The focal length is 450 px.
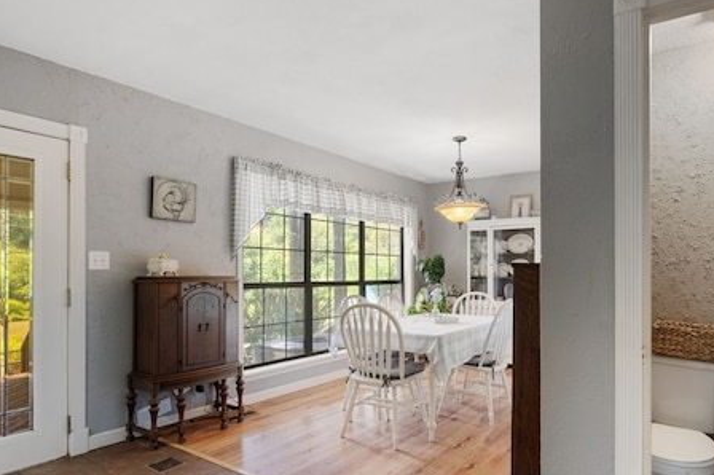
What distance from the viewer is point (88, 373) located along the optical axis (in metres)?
3.03

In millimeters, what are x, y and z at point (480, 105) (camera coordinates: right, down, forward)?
(946, -984, 3411)

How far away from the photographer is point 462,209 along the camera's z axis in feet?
13.1

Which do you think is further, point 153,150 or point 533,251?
point 533,251

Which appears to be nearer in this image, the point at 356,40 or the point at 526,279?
the point at 526,279

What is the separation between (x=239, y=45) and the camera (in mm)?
2669

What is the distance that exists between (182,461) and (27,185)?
187cm

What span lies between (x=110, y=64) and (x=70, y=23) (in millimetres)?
481

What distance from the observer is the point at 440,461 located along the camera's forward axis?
2.63 m

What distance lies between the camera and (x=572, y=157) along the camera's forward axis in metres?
1.51

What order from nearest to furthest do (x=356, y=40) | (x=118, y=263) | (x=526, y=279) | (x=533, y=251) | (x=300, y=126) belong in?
(x=526, y=279), (x=356, y=40), (x=118, y=263), (x=300, y=126), (x=533, y=251)

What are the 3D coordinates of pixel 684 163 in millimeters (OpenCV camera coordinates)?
(1799, -404, 2346)

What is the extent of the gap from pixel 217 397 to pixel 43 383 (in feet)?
3.85

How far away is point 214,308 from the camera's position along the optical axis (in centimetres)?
335

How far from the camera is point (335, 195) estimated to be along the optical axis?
4785 mm

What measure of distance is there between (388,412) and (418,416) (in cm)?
28

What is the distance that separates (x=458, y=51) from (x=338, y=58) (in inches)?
27.4

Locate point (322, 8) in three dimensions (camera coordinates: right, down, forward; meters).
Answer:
(-0.15, -1.08, 2.25)

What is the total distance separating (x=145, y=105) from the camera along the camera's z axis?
3416 mm

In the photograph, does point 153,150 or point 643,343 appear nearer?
point 643,343

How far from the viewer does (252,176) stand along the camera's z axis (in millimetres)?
4019

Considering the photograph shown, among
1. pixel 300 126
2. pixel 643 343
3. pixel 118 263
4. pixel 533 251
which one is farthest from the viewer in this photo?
pixel 533 251

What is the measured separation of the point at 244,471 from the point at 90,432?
1134mm
